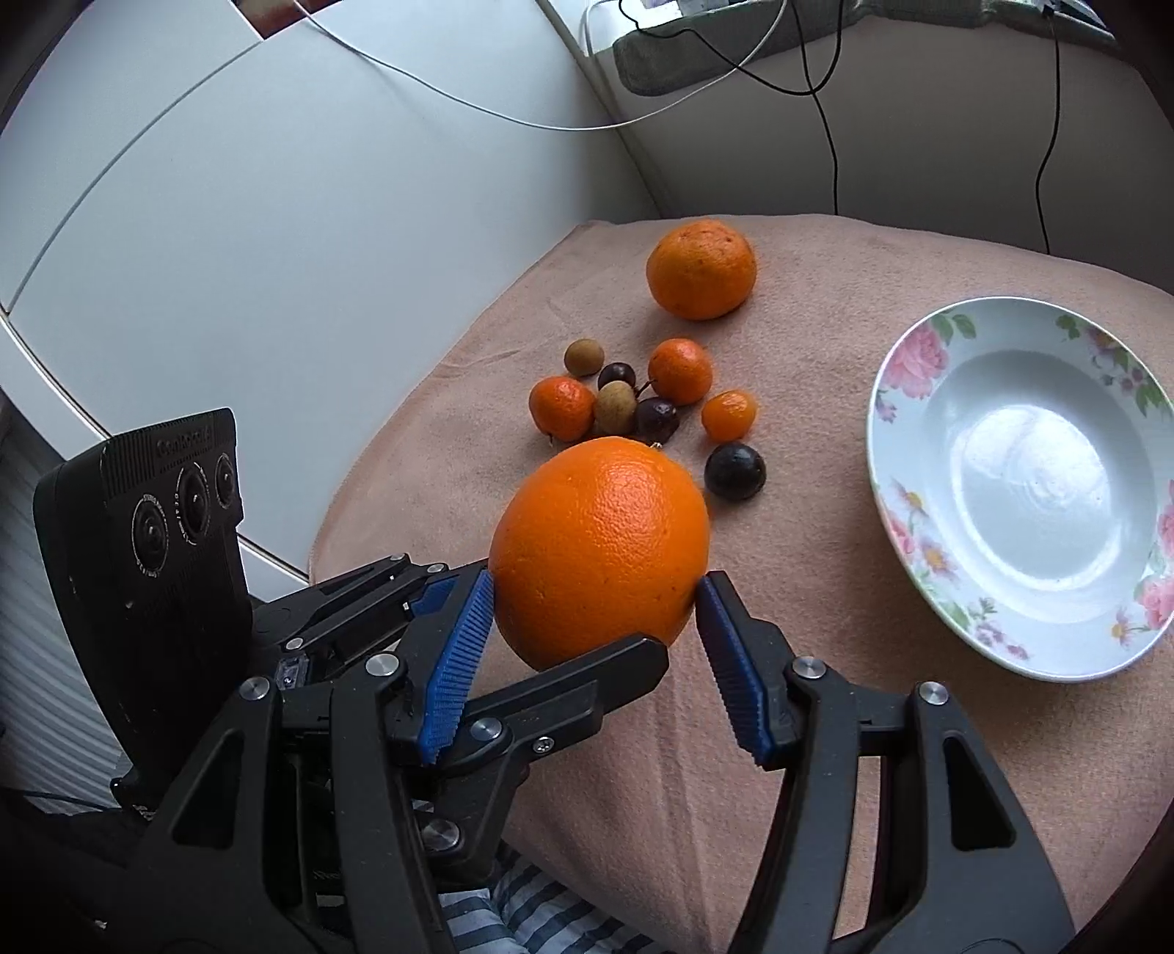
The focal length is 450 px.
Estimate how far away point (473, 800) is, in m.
0.067
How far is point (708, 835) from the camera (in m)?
0.115
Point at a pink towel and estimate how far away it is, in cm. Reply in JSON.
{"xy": [654, 816], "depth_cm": 12.8}
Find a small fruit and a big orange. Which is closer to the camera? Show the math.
Small fruit: at (560, 402), depth ≈ 25.1 cm
Big orange: at (601, 544), depth ≈ 10.6 cm
Compare the depths: 10.6 < 25.1
Closer: big orange
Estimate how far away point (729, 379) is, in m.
0.243
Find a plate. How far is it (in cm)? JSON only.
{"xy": [972, 409], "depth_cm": 14.8}
